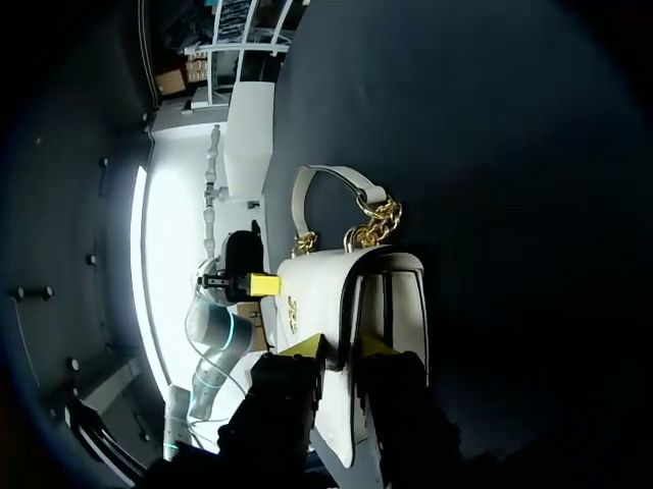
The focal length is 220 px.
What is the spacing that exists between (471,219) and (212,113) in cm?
382.4

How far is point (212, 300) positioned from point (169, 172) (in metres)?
3.24

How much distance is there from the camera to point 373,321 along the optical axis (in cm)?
10.4

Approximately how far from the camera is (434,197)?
9.6 centimetres

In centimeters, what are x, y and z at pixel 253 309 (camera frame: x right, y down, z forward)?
(-105.7, 69.4, 246.7)

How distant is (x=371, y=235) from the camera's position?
123 millimetres

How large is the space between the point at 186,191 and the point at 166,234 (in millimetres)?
676

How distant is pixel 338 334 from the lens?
0.317 feet

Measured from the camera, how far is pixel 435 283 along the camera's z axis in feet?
0.33

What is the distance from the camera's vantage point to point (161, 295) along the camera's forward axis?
2162 mm

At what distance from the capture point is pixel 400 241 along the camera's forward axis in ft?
0.40

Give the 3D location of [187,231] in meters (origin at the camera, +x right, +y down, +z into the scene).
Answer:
(-2.049, -0.291, 2.388)

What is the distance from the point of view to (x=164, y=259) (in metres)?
2.23

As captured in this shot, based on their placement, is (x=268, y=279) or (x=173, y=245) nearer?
(x=268, y=279)

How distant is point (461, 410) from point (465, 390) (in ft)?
0.05

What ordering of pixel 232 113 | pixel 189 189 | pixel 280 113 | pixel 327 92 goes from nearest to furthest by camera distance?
1. pixel 327 92
2. pixel 280 113
3. pixel 232 113
4. pixel 189 189

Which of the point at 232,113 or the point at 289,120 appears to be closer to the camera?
the point at 289,120
